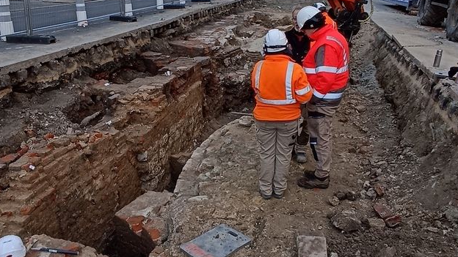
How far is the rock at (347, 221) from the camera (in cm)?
371.9
